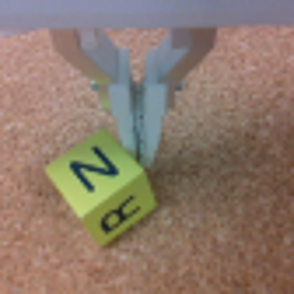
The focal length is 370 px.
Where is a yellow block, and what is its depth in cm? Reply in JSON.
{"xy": [106, 187], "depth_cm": 15.5}
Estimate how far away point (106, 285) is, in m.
0.167
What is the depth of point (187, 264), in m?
0.167
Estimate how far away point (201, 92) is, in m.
0.229
